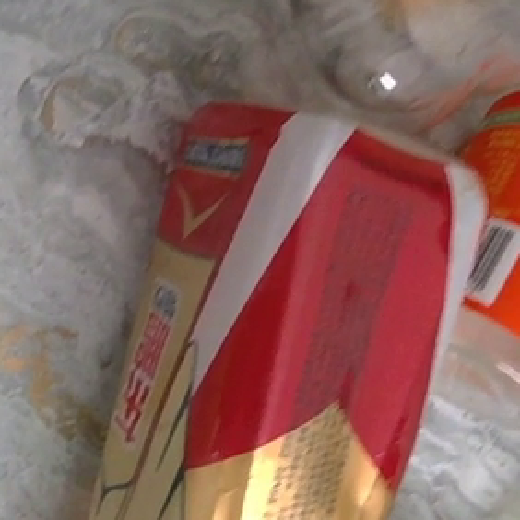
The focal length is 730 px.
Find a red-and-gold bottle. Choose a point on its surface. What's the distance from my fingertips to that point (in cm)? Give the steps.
Where the fingertips would meet: at (210, 468), depth ≈ 9.3 cm
Red-and-gold bottle: at (284, 380), depth ≈ 14.4 cm
Ahead = object depth − fingertip depth = 14.4 − 9.3 = 5.1 cm
Right of the fingertips ≈ 1.5 cm
Down from the fingertips ≈ 0.2 cm
Total distance = √(ahead² + right² + down²) = √(5.1² + 1.5² + 0.2²) = 5.3 cm
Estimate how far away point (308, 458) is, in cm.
14.9
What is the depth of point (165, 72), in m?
0.19
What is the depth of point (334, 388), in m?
0.15
